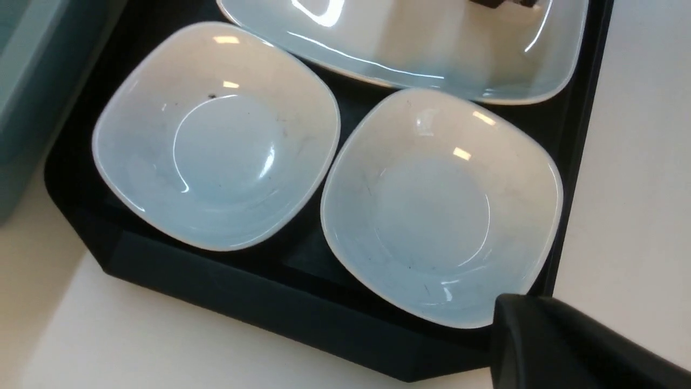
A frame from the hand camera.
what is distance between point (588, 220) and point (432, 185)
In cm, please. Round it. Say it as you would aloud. ten centimetres
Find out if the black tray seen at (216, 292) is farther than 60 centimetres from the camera no
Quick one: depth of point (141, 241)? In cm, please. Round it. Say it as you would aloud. twenty-six centimetres
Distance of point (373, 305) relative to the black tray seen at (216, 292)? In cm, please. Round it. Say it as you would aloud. eight centimetres
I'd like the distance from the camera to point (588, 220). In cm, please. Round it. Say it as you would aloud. thirty centimetres
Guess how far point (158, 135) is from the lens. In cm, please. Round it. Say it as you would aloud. twenty-nine centimetres
